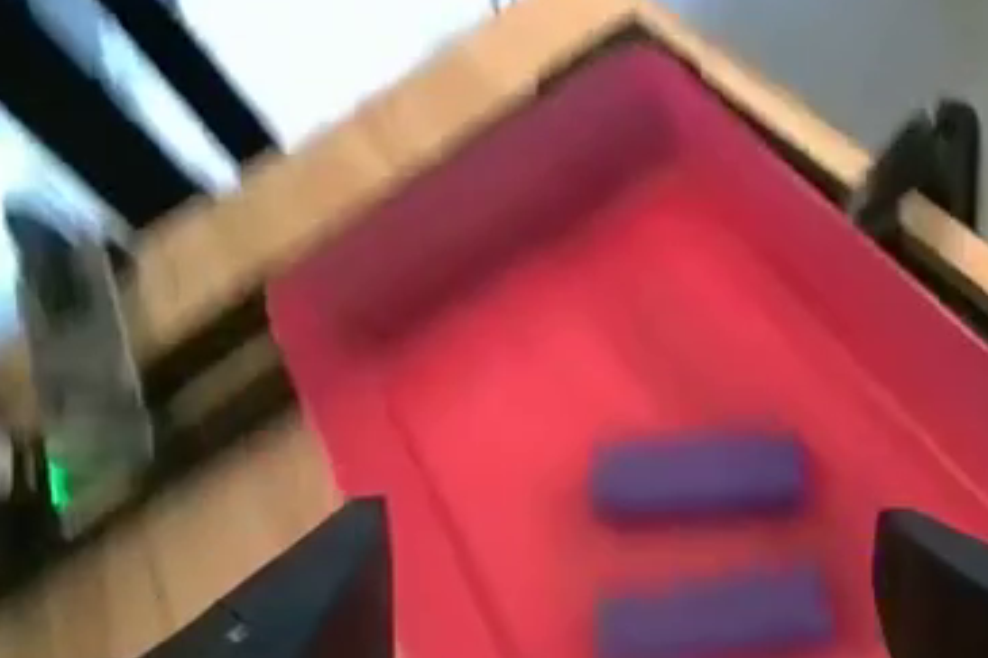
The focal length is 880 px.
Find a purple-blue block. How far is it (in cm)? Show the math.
Location: (745, 613)
Endpoints: (599, 639), (826, 600)
Size in the image = √((826 − 599)² + (639 − 600)²) = 230 px
Physical size ≈ 7.4 cm
Distance = focal length × physical size ÷ size in the image = 880 × 7.4 ÷ 230 = 28.3 cm
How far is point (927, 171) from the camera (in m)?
0.333
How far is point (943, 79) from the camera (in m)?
1.585
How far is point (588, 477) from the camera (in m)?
0.312
